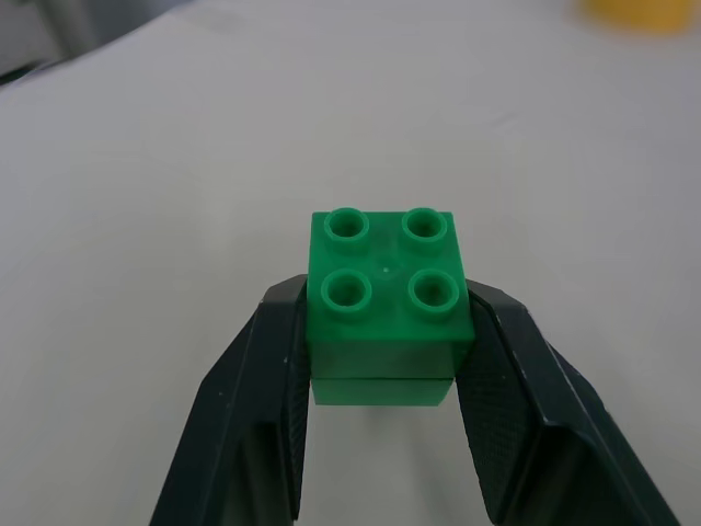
Prompt: Looking at this photo, is pixel 244,361 or pixel 319,269 farther from where the picture was taken?
Response: pixel 319,269

Prompt: Depth to pixel 255,344, please. In cm, please. Roughly is fine.
Response: 7 cm

Prompt: What distance is pixel 582,389 from the camera at? In cm, please. Roughly is fine.
Response: 6 cm

Prompt: In this picture, how far from the camera is pixel 412,231? In cm, please. Roughly is fine.
Response: 10 cm

Prompt: What depth would a depth sensor at the camera report for pixel 348,356? In cm, please. Roughly is fine.
Response: 8 cm

Prompt: How distant is pixel 348,356 from pixel 582,389? In cm, please. Roughly is fine.
Response: 4 cm

Prompt: How much distance separates the camera from pixel 376,376? In cm, please. Roughly is fine.
Response: 9 cm

